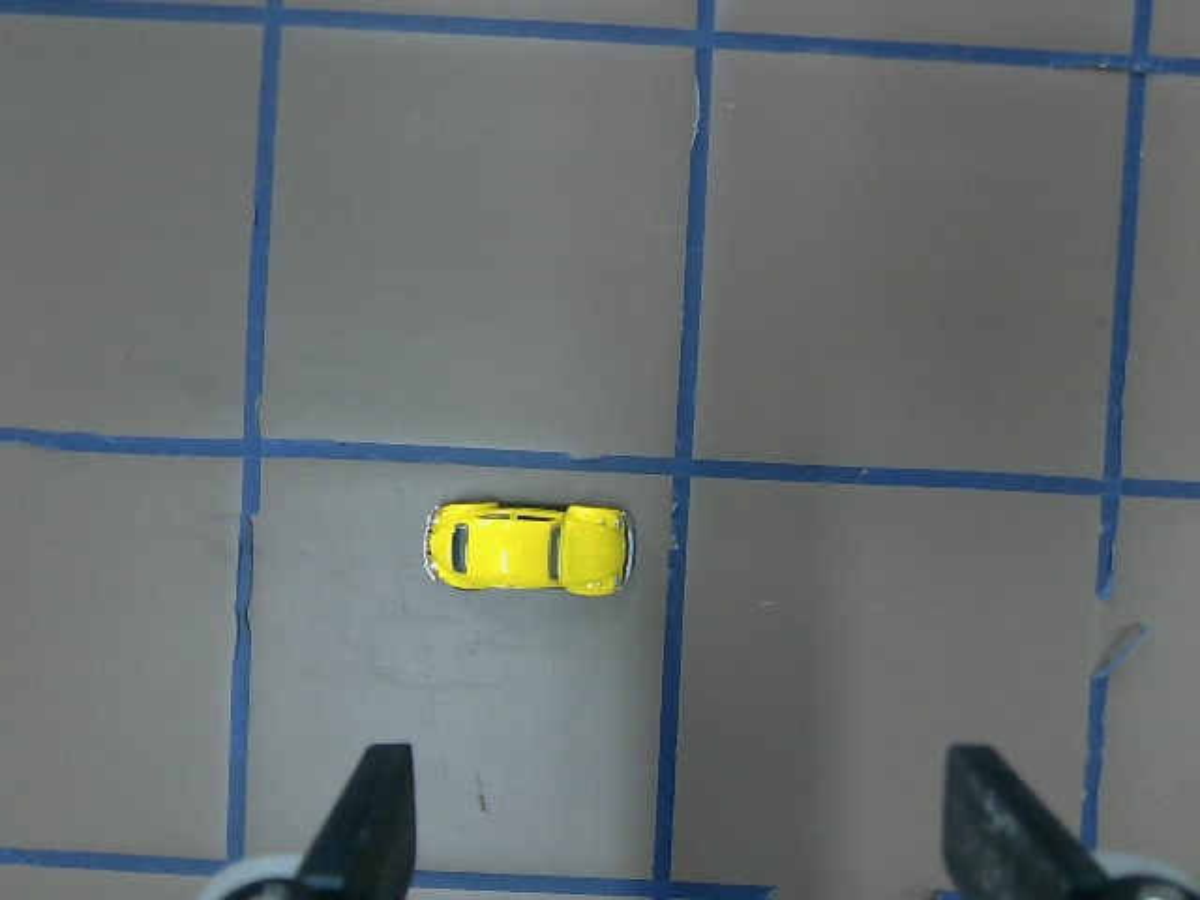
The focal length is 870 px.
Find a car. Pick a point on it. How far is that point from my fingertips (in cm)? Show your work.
Where the fingertips would meet: pixel (672, 764), depth ≈ 16.0 cm
Car: pixel (480, 544), depth ≈ 46.2 cm
Forward = object depth - fingertip depth = 46.2 - 16.0 = 30.2 cm
Right of the fingertips ≈ -8.0 cm
Down from the fingertips ≈ -0.7 cm
Distance = √(forward² + right² + down²) = √(30.2² + (-8.0)² + (-0.7)²) = 31.2 cm
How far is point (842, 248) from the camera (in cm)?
48.5
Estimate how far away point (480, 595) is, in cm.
49.5
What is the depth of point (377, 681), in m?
0.496
